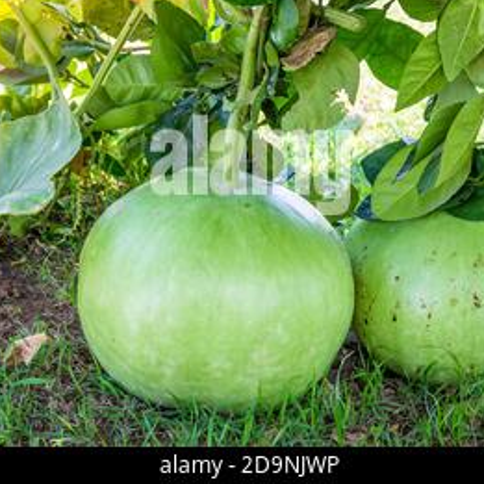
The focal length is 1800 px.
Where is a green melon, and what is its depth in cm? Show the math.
Location: (214, 295)
Edge pixels: (78, 284), (353, 305)
Span in the image = √((353 − 78)² + (305 − 284)²) = 276 px
Actual span ≈ 22.0 cm
Distance = focal length × actual span / span in the image = 1800 × 22.0 / 276 = 143.5 cm
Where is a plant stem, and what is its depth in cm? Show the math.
Location: (112, 56)
Edge pixels: (78, 117), (140, 8)
Span in the image = √((140 − 78)² + (117 − 8)²) = 125 px
Actual span ≈ 11.1 cm
Distance = focal length × actual span / span in the image = 1800 × 11.1 / 125 = 159.8 cm
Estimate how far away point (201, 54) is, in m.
1.538
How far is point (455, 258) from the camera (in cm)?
152.6
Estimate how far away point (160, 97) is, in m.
1.604
